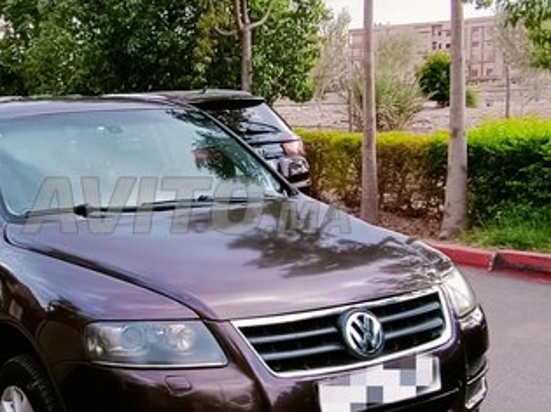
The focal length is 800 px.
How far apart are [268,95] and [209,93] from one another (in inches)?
302

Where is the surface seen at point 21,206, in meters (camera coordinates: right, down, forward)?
(-1.13, 0.00, 3.50)

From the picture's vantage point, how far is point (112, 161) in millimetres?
3899

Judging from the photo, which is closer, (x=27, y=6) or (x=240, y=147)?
(x=240, y=147)

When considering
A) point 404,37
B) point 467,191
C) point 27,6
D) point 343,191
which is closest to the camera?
point 467,191

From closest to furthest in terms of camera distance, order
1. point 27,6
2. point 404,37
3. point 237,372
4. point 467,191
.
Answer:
point 237,372, point 467,191, point 27,6, point 404,37

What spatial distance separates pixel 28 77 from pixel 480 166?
15.1 meters

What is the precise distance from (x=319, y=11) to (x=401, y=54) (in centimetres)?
2550

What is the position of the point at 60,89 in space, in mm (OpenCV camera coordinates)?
(-4922, -2669, 17995)

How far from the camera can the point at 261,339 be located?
2.66 meters

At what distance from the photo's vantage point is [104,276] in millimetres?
2865

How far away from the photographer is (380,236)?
3.54 meters

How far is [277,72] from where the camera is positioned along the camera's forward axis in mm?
15944

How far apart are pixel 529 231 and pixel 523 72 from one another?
93.9 ft

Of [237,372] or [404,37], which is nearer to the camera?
[237,372]

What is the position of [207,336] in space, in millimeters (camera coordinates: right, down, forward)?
(-226, 429, 2638)

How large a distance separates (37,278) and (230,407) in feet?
3.02

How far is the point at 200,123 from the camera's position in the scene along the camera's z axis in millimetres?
4597

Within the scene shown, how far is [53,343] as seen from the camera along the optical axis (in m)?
2.76

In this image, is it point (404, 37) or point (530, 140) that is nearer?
point (530, 140)

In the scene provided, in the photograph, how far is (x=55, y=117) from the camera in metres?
4.08

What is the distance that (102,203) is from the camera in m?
3.61

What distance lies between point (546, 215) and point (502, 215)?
49 centimetres
